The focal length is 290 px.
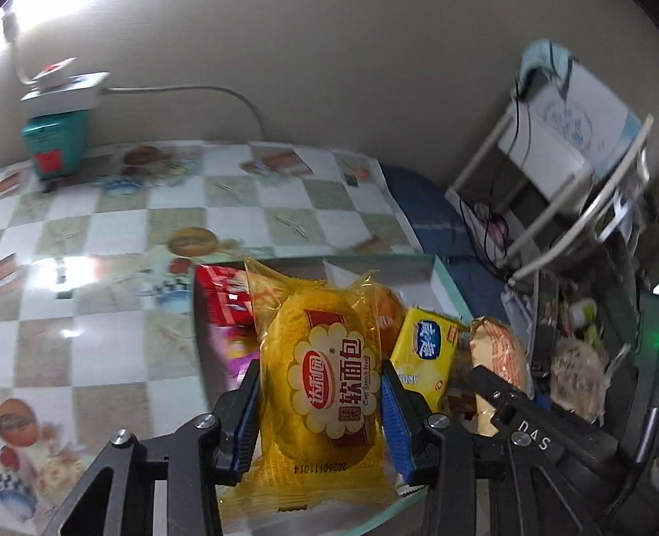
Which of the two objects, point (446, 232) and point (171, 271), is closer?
point (171, 271)

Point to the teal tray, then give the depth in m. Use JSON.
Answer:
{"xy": [449, 286], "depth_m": 0.343}

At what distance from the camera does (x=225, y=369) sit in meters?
0.183

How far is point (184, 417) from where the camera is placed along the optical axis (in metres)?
0.168

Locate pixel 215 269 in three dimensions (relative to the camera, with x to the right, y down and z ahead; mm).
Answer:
(-88, 0, 212)

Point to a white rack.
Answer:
[569, 159]

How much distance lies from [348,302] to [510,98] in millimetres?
676

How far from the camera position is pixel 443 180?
644mm

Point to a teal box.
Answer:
[55, 147]

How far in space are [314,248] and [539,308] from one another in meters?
0.353

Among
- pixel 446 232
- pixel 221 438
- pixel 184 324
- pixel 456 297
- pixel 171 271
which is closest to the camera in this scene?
pixel 221 438

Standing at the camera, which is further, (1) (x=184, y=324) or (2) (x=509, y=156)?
(2) (x=509, y=156)

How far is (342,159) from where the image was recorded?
446 mm

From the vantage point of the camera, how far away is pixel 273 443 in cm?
8.7

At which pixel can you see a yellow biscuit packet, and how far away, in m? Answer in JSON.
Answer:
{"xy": [428, 351], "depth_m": 0.210}

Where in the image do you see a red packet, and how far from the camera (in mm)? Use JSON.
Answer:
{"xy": [222, 295], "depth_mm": 193}

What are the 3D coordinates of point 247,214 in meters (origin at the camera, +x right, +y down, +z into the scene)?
(-0.092, -0.062, 0.314)

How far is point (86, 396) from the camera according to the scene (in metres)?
0.140

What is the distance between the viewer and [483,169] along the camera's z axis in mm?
639

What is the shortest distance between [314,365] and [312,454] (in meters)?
0.032

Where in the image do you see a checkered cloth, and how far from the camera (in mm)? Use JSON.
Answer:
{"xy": [86, 234], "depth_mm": 215}

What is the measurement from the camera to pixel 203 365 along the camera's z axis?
0.174m

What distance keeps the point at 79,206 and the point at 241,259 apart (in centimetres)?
21.1
